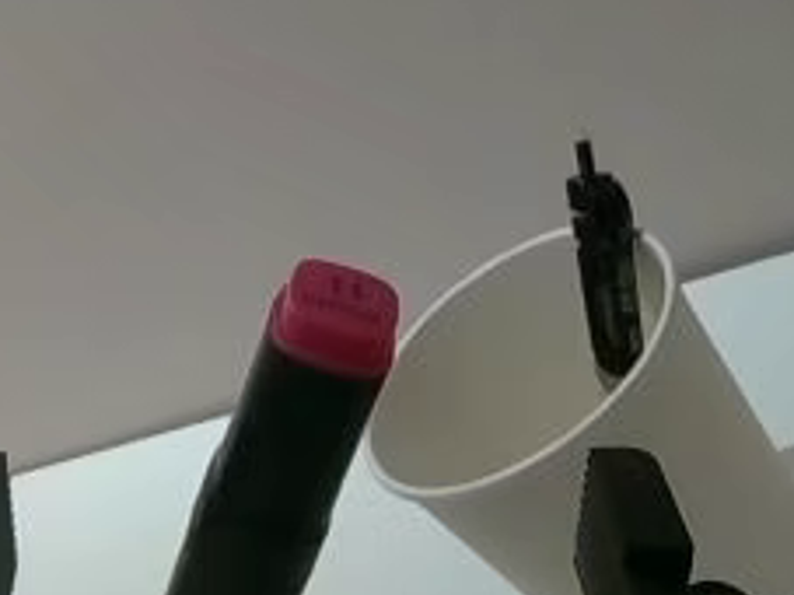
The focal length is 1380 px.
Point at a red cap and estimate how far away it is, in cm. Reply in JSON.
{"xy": [330, 313], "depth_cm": 14.3}
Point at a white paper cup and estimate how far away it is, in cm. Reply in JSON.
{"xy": [494, 411], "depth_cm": 37.0}
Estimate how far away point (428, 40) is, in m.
0.49
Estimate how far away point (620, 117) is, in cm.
47.7
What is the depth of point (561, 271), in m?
0.36
